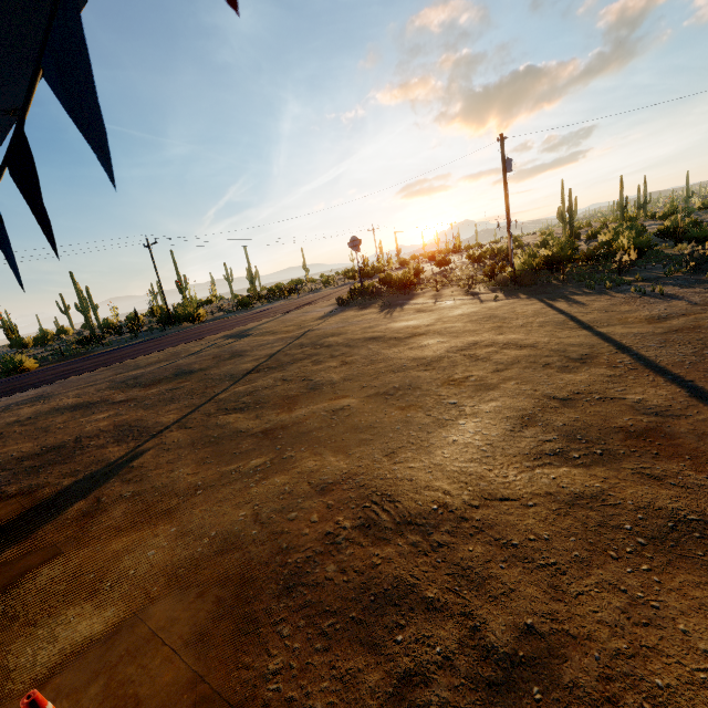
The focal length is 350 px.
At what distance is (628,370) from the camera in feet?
23.2

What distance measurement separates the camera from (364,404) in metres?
7.93

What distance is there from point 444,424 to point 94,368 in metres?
18.1

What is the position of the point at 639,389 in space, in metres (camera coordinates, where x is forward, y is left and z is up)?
(6.21, -5.02, -0.63)

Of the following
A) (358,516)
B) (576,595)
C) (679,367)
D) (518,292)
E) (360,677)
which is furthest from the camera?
(518,292)

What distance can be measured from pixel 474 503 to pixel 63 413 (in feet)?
42.2

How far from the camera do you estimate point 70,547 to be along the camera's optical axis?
4.91 metres

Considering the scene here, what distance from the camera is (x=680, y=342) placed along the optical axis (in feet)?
26.1

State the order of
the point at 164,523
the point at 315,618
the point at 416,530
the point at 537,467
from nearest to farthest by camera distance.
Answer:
the point at 315,618
the point at 416,530
the point at 537,467
the point at 164,523

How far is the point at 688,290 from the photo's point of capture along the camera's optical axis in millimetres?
12461

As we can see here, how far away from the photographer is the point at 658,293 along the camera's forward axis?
1275 centimetres

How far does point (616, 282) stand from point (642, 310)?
4984 millimetres

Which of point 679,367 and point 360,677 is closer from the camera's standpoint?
point 360,677

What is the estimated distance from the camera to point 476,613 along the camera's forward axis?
2.96 metres

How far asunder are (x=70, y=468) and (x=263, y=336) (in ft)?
37.9

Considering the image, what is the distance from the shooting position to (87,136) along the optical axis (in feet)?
2.60

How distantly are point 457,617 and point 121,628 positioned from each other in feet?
10.6

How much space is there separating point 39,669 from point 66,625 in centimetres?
43

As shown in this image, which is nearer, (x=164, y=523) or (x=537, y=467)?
(x=537, y=467)

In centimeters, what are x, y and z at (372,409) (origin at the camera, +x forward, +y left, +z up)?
(756, -39, -119)

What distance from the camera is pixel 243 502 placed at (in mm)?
5164

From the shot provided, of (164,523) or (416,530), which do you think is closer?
(416,530)

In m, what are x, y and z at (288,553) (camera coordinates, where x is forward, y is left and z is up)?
(4.04, 0.75, -2.28)
